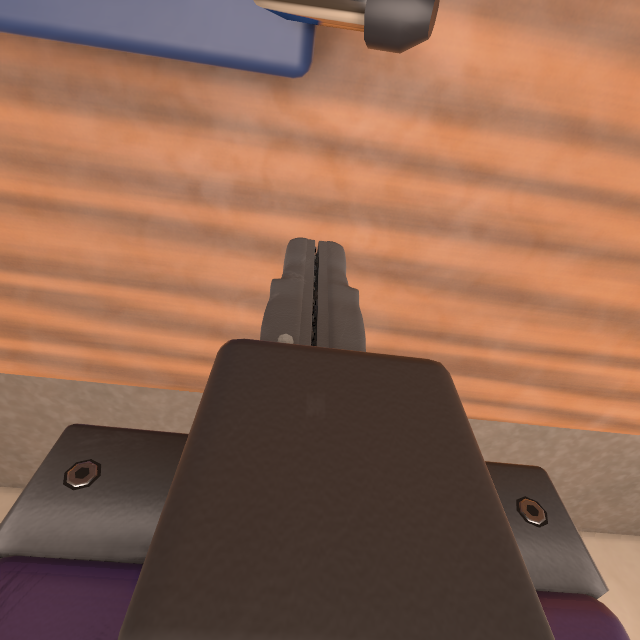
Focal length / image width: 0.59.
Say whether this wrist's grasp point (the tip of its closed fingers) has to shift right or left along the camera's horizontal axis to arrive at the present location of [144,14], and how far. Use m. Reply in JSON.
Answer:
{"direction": "left", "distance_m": 0.072}

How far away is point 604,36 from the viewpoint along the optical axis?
21.9 cm

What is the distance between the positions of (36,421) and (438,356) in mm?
1926

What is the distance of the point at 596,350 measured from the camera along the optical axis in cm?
34.9

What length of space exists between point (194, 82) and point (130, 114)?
47 millimetres

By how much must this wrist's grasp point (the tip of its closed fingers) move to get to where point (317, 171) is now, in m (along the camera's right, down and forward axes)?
(0.001, -0.073, 0.095)

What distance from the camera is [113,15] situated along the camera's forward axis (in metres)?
0.165

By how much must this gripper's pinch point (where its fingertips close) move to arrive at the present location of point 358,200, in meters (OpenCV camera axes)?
(0.029, -0.057, 0.106)

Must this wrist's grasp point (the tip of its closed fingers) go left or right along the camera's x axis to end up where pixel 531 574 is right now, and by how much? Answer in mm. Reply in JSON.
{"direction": "right", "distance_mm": 31}

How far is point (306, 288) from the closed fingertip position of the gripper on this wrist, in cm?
4.2

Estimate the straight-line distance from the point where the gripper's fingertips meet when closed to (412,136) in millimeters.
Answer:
137

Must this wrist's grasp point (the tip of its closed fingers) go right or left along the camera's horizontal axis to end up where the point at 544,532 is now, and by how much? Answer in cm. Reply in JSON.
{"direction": "right", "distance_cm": 3.6}

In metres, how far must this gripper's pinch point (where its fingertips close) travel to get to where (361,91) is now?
0.134

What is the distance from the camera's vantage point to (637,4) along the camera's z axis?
0.691 feet

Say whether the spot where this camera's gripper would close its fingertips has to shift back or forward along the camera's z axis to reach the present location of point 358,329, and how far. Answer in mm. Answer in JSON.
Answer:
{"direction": "back", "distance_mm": 55}

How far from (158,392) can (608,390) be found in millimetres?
1538

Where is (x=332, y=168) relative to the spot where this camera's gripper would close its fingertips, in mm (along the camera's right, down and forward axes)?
(11, -75, 94)

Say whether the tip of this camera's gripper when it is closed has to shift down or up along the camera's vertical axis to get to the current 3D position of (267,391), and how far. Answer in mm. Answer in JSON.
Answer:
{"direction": "down", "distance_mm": 35}

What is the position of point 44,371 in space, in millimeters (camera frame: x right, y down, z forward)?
(-261, 49, 366)

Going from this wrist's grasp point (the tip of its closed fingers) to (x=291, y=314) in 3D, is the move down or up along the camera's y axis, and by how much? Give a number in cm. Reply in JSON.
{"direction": "down", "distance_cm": 2.5}
